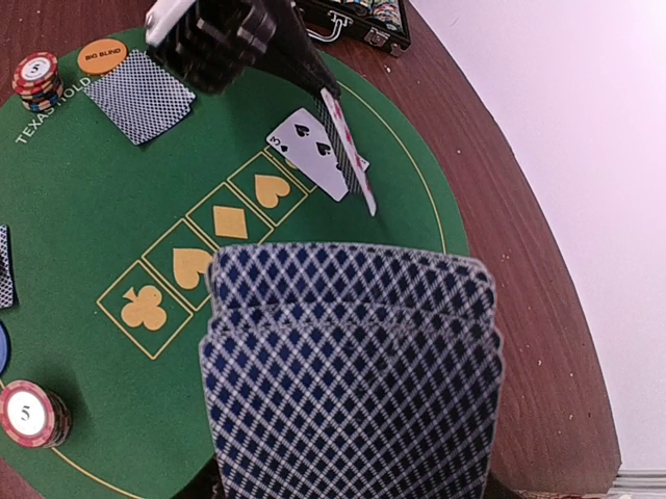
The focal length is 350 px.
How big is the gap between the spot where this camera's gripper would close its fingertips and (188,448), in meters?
0.161

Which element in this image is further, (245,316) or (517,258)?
(517,258)

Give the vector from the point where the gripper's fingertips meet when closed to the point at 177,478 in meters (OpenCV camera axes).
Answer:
(-0.107, 0.098, 0.089)

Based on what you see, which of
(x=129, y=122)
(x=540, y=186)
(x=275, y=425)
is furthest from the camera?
(x=540, y=186)

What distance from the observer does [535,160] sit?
46.2cm

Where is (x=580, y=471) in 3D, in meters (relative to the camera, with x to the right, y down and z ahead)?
(0.343, 0.319, 0.347)

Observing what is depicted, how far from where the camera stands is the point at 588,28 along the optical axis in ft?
1.048

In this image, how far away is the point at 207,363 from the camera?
0.055 meters

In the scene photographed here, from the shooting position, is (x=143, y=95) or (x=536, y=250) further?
(x=536, y=250)

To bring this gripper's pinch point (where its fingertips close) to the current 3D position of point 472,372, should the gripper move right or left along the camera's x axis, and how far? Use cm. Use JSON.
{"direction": "right", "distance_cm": 2.1}

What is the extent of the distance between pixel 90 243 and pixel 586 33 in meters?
0.585

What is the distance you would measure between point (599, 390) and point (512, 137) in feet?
1.385

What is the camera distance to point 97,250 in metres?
0.206

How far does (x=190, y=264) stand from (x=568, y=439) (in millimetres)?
491

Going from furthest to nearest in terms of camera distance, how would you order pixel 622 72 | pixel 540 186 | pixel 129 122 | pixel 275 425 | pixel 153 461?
pixel 540 186 → pixel 622 72 → pixel 129 122 → pixel 153 461 → pixel 275 425

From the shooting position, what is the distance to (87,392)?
0.574 feet

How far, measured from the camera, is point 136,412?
186 mm

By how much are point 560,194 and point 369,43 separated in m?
0.343

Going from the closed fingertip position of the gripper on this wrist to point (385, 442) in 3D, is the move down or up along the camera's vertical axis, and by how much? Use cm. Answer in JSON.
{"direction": "up", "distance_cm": 2.0}

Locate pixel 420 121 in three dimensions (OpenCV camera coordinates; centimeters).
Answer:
(10.0, -15.2, 40.1)

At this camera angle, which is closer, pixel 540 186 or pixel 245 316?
pixel 245 316

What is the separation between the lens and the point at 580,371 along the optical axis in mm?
401

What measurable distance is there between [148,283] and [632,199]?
1.783 ft

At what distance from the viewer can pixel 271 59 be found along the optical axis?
167mm

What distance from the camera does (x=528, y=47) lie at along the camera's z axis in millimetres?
406

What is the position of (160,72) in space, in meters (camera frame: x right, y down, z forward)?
(-0.159, -0.156, 0.263)

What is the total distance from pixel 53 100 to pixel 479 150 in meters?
0.484
